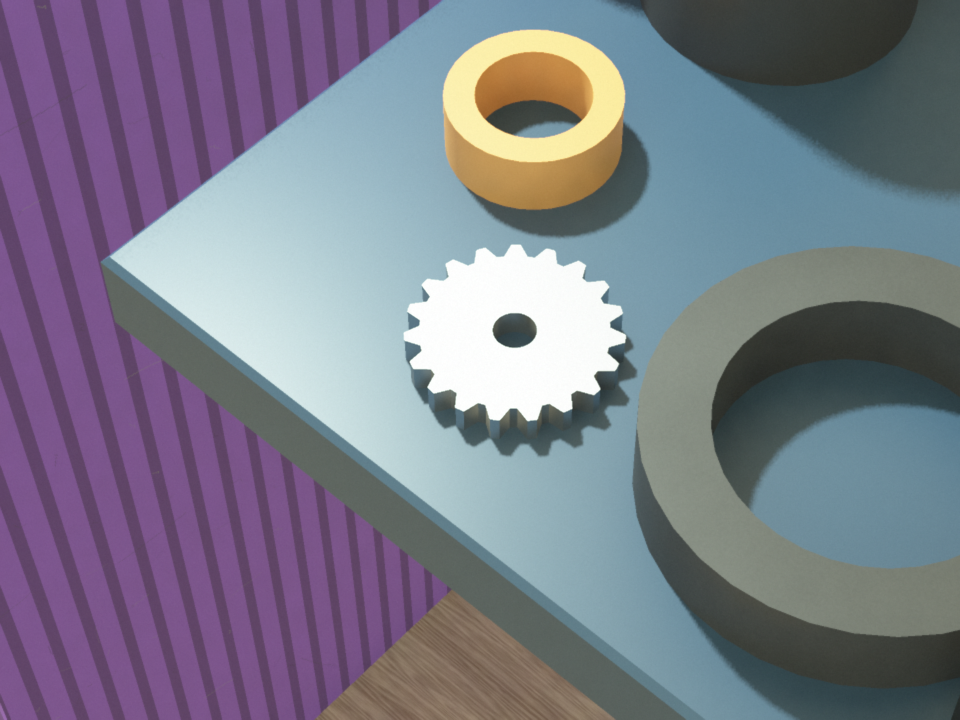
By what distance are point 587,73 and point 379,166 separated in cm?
6.2

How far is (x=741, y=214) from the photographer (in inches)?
22.22

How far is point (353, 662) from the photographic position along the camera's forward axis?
1282mm

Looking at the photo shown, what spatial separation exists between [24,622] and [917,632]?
59.0 centimetres

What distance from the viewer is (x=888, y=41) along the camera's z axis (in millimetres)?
594

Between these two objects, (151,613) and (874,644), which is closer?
(874,644)

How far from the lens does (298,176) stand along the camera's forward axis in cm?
57.4

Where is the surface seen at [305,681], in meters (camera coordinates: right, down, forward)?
(-0.103, 0.189, 1.243)

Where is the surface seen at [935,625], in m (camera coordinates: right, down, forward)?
(0.100, 0.058, 0.462)

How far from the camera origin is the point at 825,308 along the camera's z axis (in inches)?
20.36

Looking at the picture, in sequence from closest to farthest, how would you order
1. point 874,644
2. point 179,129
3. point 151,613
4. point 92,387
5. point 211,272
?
point 874,644, point 211,272, point 179,129, point 92,387, point 151,613

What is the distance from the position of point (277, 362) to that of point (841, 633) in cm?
16.2

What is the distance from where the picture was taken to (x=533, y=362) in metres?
0.526

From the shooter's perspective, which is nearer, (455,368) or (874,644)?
(874,644)

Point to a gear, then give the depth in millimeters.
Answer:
(503, 374), 523 millimeters

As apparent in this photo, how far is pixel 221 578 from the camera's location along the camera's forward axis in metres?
1.088

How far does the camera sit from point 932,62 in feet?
1.959

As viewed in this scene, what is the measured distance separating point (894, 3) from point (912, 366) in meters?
0.112
